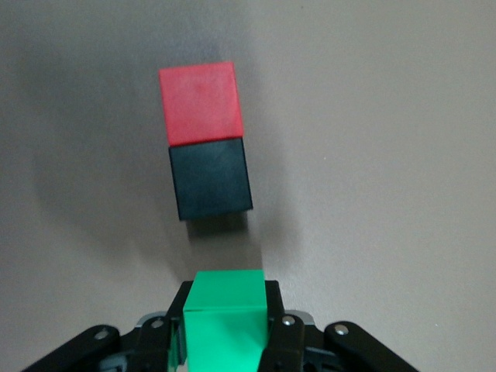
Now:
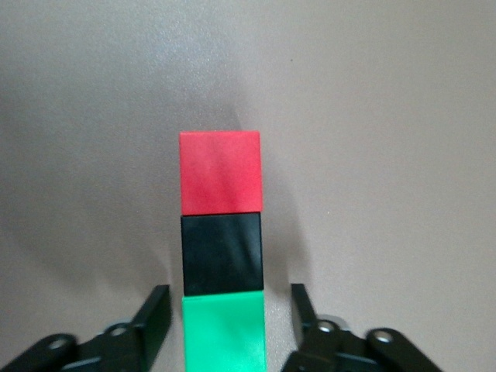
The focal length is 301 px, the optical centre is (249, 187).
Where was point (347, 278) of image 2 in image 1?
[338, 221]
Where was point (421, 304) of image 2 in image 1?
[406, 253]
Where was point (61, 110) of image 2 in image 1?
[80, 37]
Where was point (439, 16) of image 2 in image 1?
out of view
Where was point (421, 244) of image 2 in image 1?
[412, 196]
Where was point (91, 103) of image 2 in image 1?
[108, 33]
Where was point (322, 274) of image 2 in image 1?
[315, 215]
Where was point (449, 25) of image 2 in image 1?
out of view
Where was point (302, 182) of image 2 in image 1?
[303, 126]
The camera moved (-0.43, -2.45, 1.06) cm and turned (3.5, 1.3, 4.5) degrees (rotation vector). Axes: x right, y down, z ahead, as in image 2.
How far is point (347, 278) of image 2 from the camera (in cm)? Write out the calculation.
Same point in image 1: (338, 221)
Lens distortion: small
Corrected for the turn = (338, 221) rotated by (-3.5, -1.3, -4.5) degrees = (334, 233)
Shift in y = 233 - 278 = -45 px
Pixels from centre = 233 - 187 = 46 px
Depth = (focal length × move down - pixels from centre × move ahead) / shift = (301 × (-2.45) - 46 × 1.06) / (-45) = (-737.45 - 48.76) / (-45) = -786.21 / (-45) = 17.5 cm
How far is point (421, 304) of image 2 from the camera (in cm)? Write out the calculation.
Same point in image 1: (406, 253)
Lens distortion: small
Corrected for the turn = (406, 253) rotated by (-3.5, -1.3, -4.5) degrees = (405, 259)
Shift in y = 259 - 304 = -45 px
Pixels from centre = 259 - 187 = 72 px
Depth = (focal length × move down - pixels from centre × move ahead) / shift = (301 × (-2.45) - 72 × 1.06) / (-45) = (-737.45 - 76.32) / (-45) = -813.77 / (-45) = 18.1 cm
